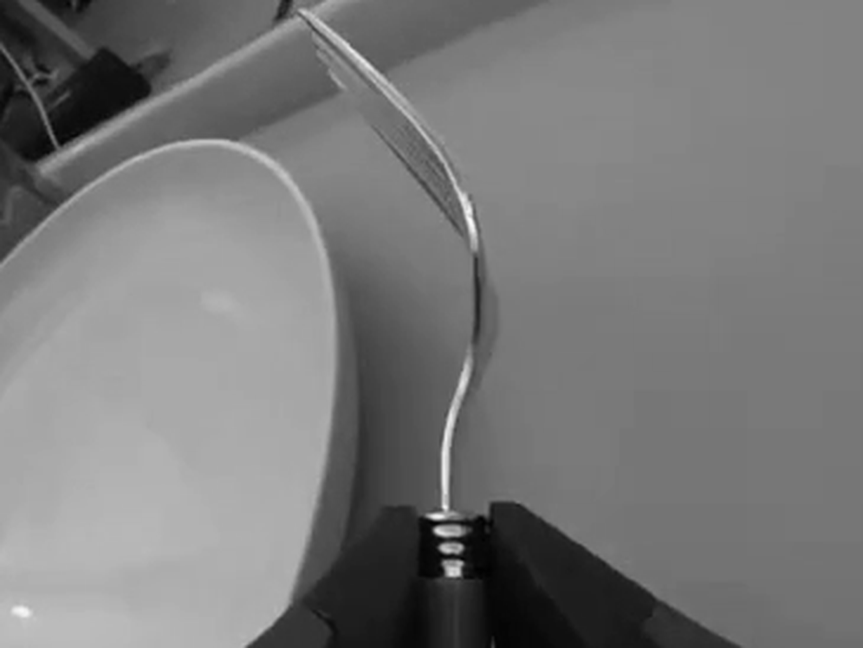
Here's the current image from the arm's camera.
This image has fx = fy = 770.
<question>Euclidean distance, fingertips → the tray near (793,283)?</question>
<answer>About 7.7 cm.</answer>
